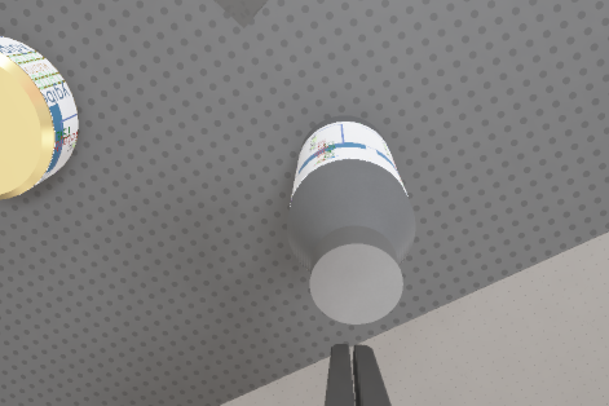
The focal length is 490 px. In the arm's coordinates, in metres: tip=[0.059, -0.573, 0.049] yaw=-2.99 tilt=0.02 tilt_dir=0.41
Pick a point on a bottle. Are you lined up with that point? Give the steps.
Bottle: at (351, 220)
Going straight down, the gripper lands at: (344, 256)
Gap right in the picture ~ 0.002 m
Gap up in the picture ~ 0.005 m
Picture right, in the arm's axes = (cos(yaw), sin(yaw)) = (cos(-2.99), sin(-2.99)) = (-0.989, -0.151)
Picture up, in the arm's axes = (-sin(yaw), cos(yaw)) = (0.151, -0.989)
Move = gap right * picture right + gap up * picture up = 0.002 * (-0.989, -0.151) + 0.005 * (0.151, -0.989) = (-0.001, -0.005) m
New position = tip + move = (0.059, -0.573) + (-0.001, -0.005) = (0.058, -0.578) m
Length of the move = sqrt((-0.001)**2 + (-0.005)**2) = 0.005 m
Lined up (within 0.02 m)? 0.005 < 0.02, so yes
